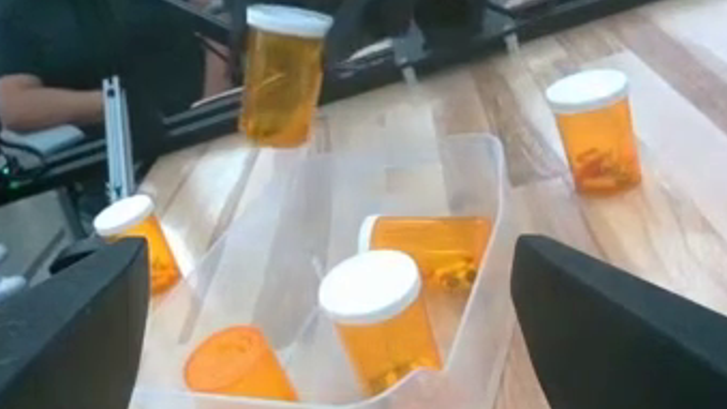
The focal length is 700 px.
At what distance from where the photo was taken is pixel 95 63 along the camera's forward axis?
733mm

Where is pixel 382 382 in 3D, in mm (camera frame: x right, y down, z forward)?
(7, 77, 315)

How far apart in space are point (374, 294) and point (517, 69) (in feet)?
1.420

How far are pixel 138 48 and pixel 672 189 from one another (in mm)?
566

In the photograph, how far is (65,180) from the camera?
32.41 inches

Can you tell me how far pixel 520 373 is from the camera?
34.1 cm

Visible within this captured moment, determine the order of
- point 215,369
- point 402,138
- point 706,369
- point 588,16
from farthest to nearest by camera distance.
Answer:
point 588,16
point 402,138
point 215,369
point 706,369

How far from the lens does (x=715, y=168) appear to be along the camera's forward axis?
1.433 ft

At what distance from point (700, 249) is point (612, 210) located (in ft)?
0.194

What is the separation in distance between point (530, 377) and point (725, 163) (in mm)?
196

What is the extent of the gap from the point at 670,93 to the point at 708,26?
0.123 metres

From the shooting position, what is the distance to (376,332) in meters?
0.298

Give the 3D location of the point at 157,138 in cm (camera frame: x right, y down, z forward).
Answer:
(-24.1, -7.7, 78.8)

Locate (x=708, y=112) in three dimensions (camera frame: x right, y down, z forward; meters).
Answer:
(0.227, -0.063, 0.493)

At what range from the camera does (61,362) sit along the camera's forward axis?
7.1cm

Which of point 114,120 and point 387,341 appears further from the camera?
point 114,120

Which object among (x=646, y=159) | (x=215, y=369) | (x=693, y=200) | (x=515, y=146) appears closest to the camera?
(x=215, y=369)

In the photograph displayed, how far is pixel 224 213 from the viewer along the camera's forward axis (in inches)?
23.78

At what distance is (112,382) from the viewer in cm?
8.7

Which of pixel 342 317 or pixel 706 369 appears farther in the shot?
pixel 342 317

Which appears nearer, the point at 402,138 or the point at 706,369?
the point at 706,369

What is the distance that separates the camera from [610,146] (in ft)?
1.412

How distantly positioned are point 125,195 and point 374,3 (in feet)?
1.503
